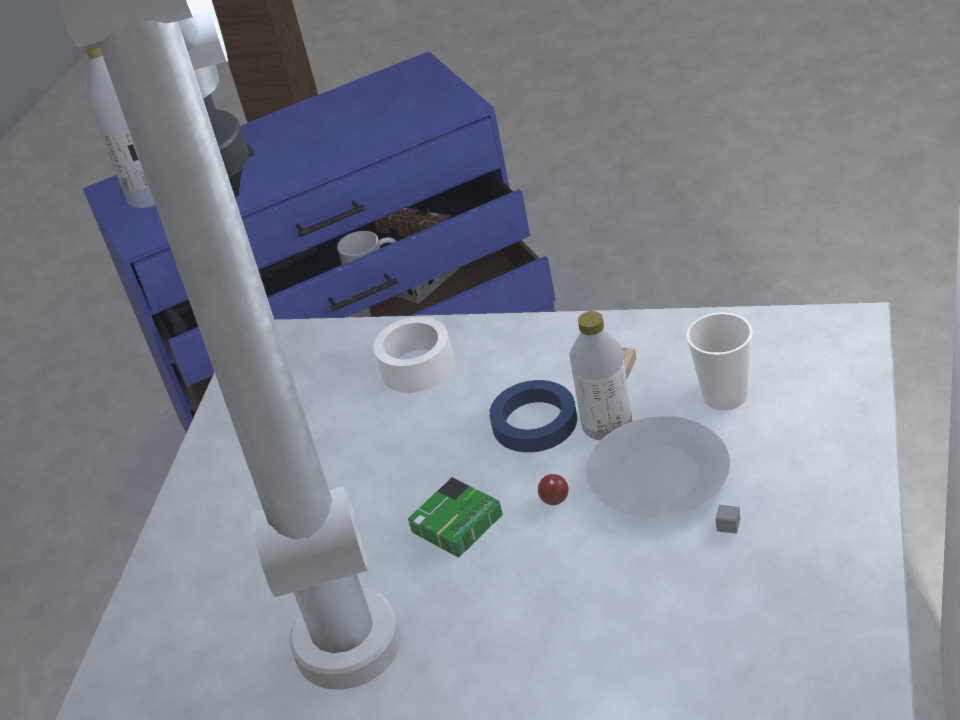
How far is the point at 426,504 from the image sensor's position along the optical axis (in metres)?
1.744

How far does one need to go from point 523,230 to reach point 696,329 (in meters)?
1.040

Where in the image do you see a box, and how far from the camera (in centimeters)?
(455, 517), 171.9 centimeters

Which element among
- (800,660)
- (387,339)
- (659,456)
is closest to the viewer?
(800,660)

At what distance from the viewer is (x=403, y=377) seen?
1.931 metres

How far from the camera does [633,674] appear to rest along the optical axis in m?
1.534

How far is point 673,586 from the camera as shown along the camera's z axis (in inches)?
63.58

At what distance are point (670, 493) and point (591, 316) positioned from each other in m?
0.230

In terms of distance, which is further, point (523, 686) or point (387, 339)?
point (387, 339)

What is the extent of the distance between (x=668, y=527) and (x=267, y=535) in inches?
18.97

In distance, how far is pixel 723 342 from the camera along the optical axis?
1.820 m

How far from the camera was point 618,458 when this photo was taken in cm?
177.2

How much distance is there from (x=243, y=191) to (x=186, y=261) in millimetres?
1382

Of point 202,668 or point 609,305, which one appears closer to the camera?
point 202,668

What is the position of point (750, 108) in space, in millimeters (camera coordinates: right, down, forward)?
(693, -644, 3715)

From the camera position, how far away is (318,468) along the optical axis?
146.3cm

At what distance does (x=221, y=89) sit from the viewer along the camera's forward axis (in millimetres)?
4300

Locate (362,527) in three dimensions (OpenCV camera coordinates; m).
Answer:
(-0.143, 0.204, 1.770)
